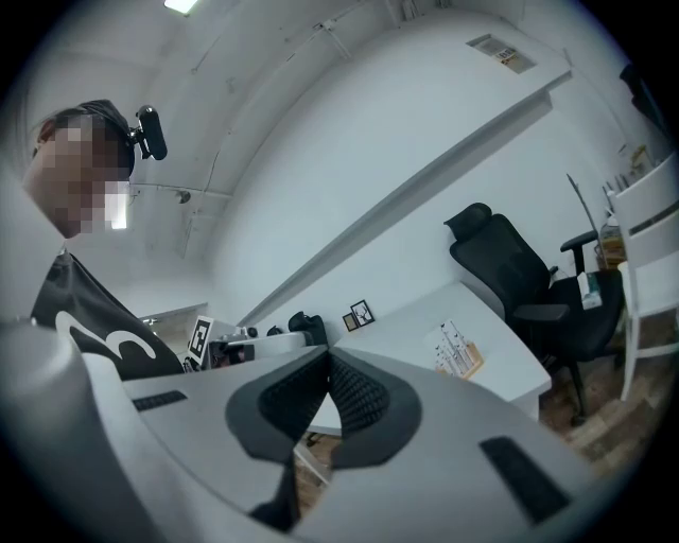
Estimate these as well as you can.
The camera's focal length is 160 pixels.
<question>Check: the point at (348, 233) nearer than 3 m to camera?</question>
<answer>yep</answer>
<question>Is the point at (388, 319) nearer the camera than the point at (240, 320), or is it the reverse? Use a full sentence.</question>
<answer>In the comparison between the point at (388, 319) and the point at (240, 320), the closer to the camera is the point at (388, 319).</answer>
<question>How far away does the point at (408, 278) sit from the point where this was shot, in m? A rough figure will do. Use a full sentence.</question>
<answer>The distance between the lens and the point at (408, 278) is 1.1 m.</answer>
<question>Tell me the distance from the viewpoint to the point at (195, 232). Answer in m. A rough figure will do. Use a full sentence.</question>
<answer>The point at (195, 232) is at a depth of 2.1 m.</answer>
